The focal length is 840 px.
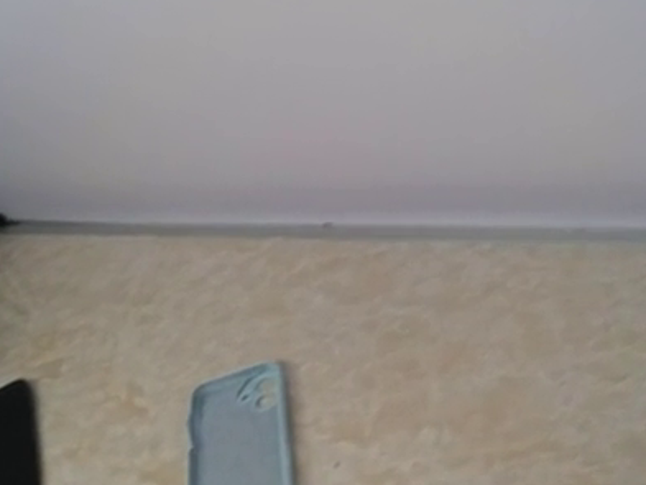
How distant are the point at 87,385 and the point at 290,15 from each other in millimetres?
352

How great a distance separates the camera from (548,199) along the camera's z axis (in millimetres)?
675

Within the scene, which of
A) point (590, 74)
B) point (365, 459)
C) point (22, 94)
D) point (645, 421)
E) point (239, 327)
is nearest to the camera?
point (645, 421)

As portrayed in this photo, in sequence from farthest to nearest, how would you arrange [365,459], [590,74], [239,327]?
[239,327] > [590,74] > [365,459]

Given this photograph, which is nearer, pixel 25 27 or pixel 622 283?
pixel 622 283

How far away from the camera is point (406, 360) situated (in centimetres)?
60.5

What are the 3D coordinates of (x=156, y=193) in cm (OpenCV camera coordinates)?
(-17.3, -5.2, 87.2)

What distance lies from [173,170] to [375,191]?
218 mm

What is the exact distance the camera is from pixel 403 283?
26.55 inches

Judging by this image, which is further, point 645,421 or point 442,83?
point 442,83

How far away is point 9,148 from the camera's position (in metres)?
0.926

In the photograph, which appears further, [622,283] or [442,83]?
[442,83]

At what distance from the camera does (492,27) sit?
595mm

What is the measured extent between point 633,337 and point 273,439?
0.261 m

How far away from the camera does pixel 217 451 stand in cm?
58.8

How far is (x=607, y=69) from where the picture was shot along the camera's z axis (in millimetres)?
577

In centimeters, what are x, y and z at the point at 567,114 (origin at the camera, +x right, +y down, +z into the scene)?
(18.4, -9.8, 61.5)

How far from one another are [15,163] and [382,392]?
56.6 centimetres

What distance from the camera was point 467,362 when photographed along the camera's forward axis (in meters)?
0.583

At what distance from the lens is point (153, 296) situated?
0.778 m

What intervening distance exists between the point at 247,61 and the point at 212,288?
204mm

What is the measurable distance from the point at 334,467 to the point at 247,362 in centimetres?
14.5

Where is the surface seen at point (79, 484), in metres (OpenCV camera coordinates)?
(-0.186, 0.182, 0.610)
